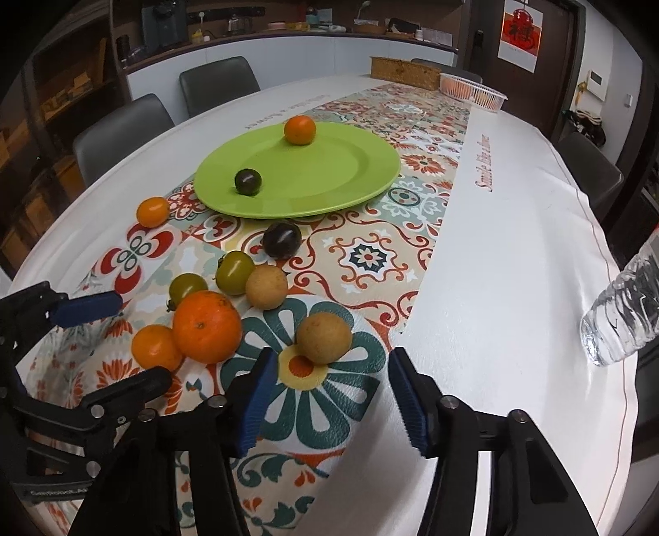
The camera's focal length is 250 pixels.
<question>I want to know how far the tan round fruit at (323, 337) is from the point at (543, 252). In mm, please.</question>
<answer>248 mm</answer>
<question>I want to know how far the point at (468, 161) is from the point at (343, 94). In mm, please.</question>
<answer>407 mm</answer>
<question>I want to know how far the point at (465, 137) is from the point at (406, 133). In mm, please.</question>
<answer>136 mm</answer>
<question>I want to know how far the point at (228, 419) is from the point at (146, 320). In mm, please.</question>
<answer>134 mm</answer>
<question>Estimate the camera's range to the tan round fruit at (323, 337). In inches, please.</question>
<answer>4.9 in</answer>
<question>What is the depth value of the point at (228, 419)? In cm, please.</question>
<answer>7.0 cm</answer>
